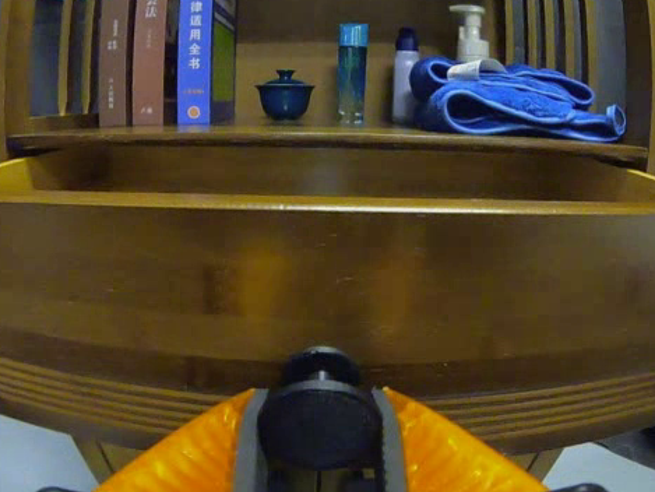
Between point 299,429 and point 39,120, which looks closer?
point 299,429

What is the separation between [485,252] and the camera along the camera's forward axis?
0.451 feet

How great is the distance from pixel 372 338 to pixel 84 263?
0.328 ft

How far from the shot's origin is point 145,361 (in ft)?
0.50

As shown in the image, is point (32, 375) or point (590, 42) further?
point (590, 42)

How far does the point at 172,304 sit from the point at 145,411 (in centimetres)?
5.9

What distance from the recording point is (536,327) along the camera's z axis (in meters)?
0.15

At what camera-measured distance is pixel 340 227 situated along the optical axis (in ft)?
0.44

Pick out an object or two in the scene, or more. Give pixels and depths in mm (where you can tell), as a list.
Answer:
- folded blue towel (517, 101): 326 mm
- pump bottle (469, 32): 496 mm
- countertop (204, 139)
- drawer (327, 288): 141 mm
- tall teal bottle (354, 73): 510 mm
- small dark lidded cup (285, 97): 501 mm

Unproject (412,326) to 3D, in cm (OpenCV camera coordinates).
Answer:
(2.8, 3.0, 14.6)

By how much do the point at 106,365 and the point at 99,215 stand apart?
0.07m

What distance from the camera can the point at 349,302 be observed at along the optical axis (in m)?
0.14

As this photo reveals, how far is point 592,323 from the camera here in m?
0.15

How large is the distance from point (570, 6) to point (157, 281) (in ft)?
1.61

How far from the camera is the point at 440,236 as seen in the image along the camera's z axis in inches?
5.34

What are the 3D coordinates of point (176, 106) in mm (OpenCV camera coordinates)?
(-169, -175, 469)

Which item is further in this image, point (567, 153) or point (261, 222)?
point (567, 153)

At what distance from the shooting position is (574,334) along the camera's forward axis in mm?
149
